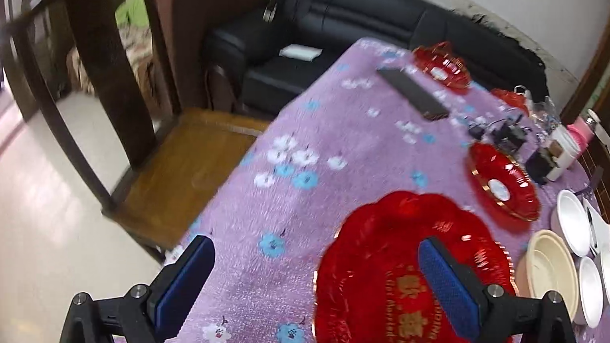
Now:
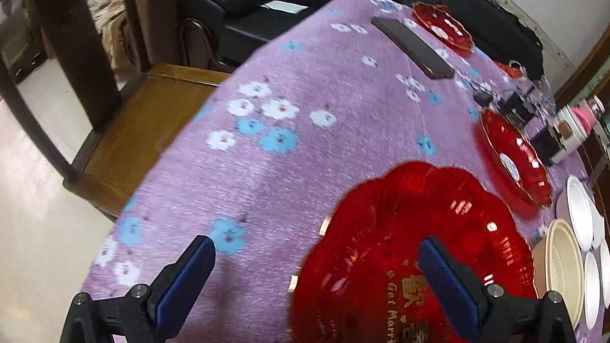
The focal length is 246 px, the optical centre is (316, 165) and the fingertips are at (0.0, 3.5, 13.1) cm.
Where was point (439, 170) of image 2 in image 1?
[420, 196]
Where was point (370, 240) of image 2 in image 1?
[370, 248]
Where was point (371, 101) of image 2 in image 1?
[374, 146]
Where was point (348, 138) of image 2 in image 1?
[356, 176]
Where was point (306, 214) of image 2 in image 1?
[326, 231]
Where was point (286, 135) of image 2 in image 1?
[310, 176]
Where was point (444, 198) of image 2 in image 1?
[424, 217]
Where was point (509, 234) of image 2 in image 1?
[486, 246]
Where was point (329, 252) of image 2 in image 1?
[339, 256]
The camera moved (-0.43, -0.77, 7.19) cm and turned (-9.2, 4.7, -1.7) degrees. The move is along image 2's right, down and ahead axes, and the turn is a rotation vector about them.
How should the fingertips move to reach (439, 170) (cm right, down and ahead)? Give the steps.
Match in image 1: (420, 196)
Lens distortion: small
Without the rotation = (420, 196) rotated by (9.2, -4.7, 1.7) degrees = (396, 159)
Parallax in x = 396 - 439 = -43 px
Pixels from centre = 396 - 316 = 80 px
Depth = (focal length * move right - pixels from centre * move ahead) / parallax = (246 * (-0.43) - 80 * 7.19) / (-43) = (-105.78 - 575.2) / (-43) = -680.98 / (-43) = 15.8 cm
Right of the camera ≈ 8.7 cm
Down from the camera ≈ 0.3 cm
Offset = (right, down, depth) - fingertips = (8.7, 0.3, 15.8) - (0.0, 3.5, 13.1) = (8.7, -3.2, 2.7) cm
Between the fingers? no
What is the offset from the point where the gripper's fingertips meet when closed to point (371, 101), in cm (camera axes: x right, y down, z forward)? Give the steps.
Match in image 1: (374, 146)
Lens distortion: small
Without the rotation = (374, 146) rotated by (9.2, -4.7, 1.7) degrees = (355, 108)
Parallax in x = 355 - 371 = -16 px
Pixels from centre = 355 - 316 = 39 px
Depth = (focal length * move right - pixels from centre * move ahead) / parallax = (246 * (-0.43) - 39 * 7.19) / (-16) = (-105.78 - 280.41) / (-16) = -386.19 / (-16) = 24.1 cm
Right of the camera ≈ 5.6 cm
Down from the camera ≈ -6.6 cm
Offset = (right, down, depth) - fingertips = (5.6, -6.6, 24.1) - (0.0, 3.5, 13.1) = (5.6, -10.1, 11.0) cm
Between the fingers? no
